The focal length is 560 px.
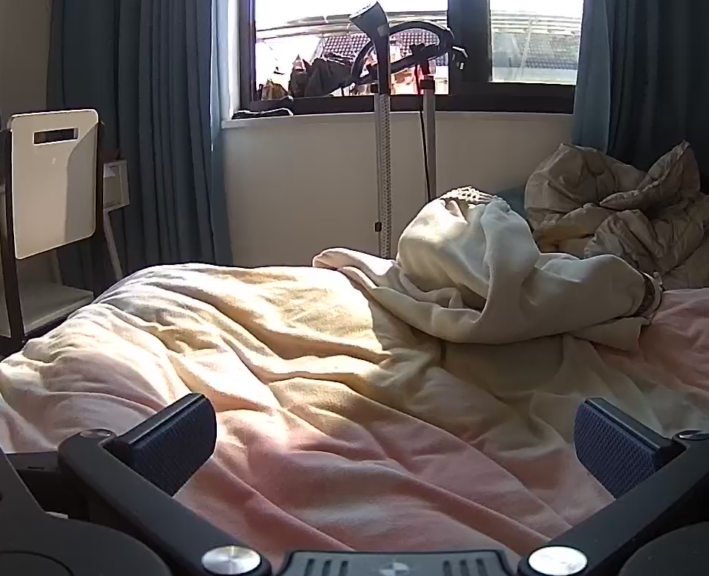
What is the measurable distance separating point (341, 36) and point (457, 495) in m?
1.93

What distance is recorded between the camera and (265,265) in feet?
6.38

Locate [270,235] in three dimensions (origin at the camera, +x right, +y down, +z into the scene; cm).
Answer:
(-29.2, -18.0, 191.3)

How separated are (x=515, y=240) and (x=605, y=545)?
47.9cm

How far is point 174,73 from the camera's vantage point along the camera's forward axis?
5.634 feet

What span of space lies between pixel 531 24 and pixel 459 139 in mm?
528

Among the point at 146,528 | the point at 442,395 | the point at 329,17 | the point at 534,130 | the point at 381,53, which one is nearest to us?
the point at 146,528

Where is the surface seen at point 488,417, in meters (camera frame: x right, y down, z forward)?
(0.099, 0.098, 0.401)

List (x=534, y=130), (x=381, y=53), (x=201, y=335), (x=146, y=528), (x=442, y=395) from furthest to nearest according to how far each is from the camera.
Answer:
(x=534, y=130), (x=381, y=53), (x=201, y=335), (x=442, y=395), (x=146, y=528)

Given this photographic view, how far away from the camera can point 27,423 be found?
361mm

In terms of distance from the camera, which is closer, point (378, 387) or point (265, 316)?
point (378, 387)

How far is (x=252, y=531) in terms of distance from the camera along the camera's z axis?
29.8 centimetres

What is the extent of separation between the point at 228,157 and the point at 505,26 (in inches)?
42.67

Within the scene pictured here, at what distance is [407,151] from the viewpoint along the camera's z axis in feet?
5.83

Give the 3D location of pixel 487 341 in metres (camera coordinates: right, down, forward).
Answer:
(0.116, 0.048, 0.479)

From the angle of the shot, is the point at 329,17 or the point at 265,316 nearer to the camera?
the point at 265,316

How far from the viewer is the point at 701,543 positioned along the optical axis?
56 mm

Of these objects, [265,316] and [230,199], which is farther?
[230,199]

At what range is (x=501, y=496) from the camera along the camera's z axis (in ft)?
1.04

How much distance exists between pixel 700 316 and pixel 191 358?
0.56m

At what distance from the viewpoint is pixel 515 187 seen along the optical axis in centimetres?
162.2

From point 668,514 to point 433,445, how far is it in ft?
1.05

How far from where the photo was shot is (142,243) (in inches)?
75.23
